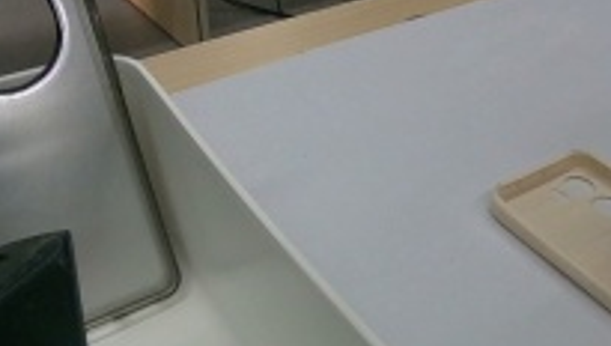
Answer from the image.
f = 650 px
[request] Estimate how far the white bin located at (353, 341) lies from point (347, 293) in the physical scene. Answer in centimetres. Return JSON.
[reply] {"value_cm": 12.8}
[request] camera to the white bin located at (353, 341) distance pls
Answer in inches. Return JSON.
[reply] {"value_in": 6.8}
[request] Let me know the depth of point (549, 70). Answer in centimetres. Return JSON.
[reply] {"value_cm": 47.6}
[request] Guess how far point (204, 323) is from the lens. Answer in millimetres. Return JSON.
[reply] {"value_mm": 285}
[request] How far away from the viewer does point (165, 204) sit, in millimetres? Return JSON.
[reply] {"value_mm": 295}
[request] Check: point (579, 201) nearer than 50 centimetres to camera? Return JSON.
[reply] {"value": true}
